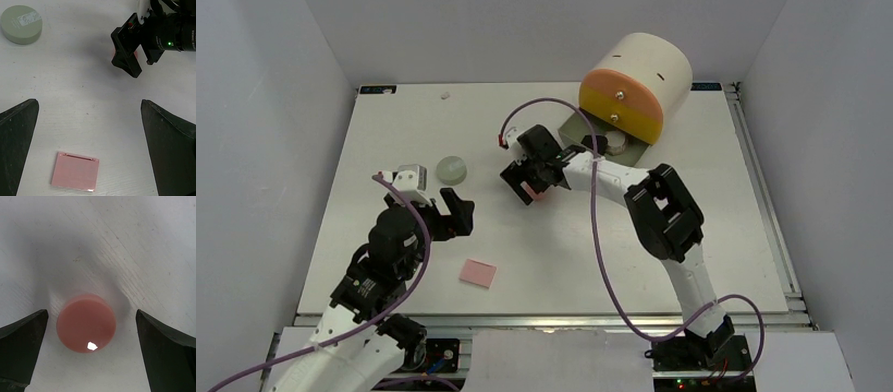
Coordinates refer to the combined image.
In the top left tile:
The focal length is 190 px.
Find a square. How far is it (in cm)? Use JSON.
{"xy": [75, 171], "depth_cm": 31.4}
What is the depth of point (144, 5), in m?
0.287
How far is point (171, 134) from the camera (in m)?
0.091
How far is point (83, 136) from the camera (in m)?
0.347
